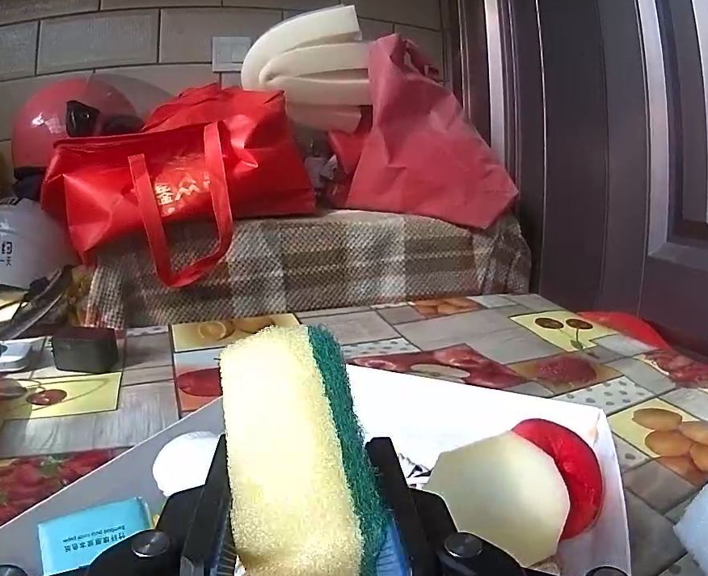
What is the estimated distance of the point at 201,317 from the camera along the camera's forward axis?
736 mm

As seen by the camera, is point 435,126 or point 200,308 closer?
point 200,308

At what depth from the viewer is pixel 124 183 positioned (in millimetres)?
653

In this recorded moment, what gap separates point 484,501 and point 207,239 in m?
0.600

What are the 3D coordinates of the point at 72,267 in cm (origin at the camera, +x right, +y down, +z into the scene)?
(-48.3, -4.4, 76.4)

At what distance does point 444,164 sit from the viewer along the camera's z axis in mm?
787

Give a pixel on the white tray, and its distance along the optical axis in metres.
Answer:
(604, 426), 0.296 metres

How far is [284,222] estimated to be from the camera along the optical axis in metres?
0.754

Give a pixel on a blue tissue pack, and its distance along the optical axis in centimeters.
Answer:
(95, 531), 15.9 centimeters

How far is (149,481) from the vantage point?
10.01 inches

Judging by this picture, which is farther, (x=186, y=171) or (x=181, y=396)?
(x=186, y=171)

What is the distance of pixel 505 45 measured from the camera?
0.904m

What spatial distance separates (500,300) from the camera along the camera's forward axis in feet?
2.345

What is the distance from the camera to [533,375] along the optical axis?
1.555 feet

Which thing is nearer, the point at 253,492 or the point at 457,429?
the point at 253,492

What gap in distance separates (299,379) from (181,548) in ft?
0.148

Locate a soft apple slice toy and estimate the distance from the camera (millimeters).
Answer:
(518, 484), 194 millimeters

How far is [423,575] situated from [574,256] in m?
0.953

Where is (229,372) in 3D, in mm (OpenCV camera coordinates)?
(-29, 20, 113)

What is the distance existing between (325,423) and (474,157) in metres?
0.768
